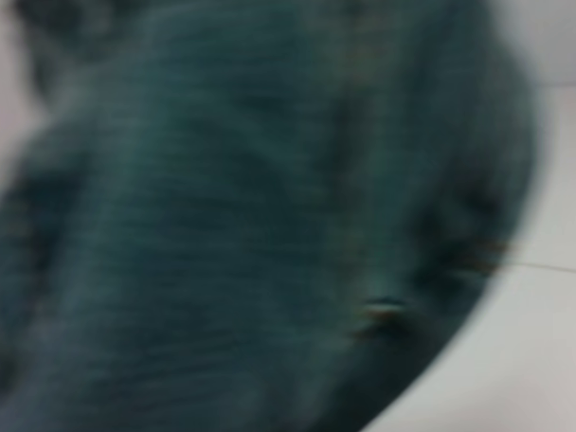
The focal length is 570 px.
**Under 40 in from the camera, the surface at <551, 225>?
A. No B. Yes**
B. Yes

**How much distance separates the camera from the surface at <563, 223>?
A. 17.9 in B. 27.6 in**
A. 17.9 in

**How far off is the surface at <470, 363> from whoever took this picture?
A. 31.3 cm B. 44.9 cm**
A. 31.3 cm

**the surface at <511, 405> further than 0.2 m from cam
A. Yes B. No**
A. Yes

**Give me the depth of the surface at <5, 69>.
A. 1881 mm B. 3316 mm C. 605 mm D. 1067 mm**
C. 605 mm

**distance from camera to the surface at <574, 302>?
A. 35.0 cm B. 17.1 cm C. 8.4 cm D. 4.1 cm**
A. 35.0 cm

